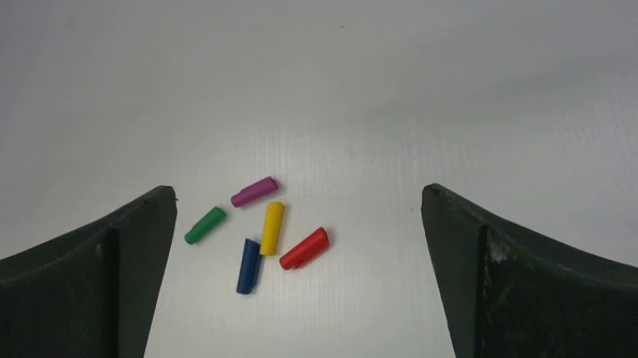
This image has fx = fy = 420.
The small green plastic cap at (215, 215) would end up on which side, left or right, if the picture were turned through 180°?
right
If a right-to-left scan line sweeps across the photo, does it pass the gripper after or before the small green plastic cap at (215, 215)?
before
